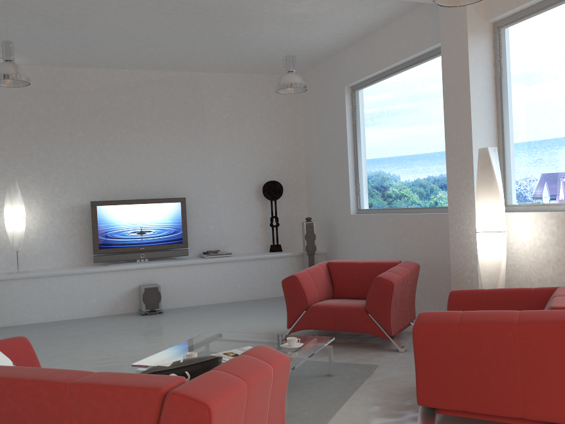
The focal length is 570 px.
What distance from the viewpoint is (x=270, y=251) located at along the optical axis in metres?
9.00

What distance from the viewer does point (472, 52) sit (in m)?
5.40

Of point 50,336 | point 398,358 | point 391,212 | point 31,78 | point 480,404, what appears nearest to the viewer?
point 480,404

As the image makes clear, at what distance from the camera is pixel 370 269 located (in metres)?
5.95

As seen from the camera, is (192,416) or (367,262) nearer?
(192,416)

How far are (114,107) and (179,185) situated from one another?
4.86 ft

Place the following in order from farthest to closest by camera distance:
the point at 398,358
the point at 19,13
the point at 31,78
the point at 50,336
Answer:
1. the point at 31,78
2. the point at 50,336
3. the point at 19,13
4. the point at 398,358

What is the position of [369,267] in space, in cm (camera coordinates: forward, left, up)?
(596, -91, -58)

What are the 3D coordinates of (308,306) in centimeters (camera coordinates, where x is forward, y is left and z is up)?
(559, -26, -93)

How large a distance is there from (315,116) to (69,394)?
24.0ft

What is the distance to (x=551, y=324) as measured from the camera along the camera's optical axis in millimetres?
3005

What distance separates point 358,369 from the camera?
462cm

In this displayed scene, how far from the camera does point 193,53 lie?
25.4 feet

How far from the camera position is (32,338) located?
6.41 metres

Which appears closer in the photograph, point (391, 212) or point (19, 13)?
point (19, 13)

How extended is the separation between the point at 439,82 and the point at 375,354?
3.10 m

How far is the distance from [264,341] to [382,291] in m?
1.27

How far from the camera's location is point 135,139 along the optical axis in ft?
27.7

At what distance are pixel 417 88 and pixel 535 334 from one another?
13.8 feet

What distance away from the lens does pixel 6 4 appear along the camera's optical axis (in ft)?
18.5

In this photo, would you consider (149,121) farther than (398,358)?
Yes

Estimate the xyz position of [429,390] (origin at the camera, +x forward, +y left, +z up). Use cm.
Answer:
(337, -86, -105)

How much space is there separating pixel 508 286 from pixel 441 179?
152cm
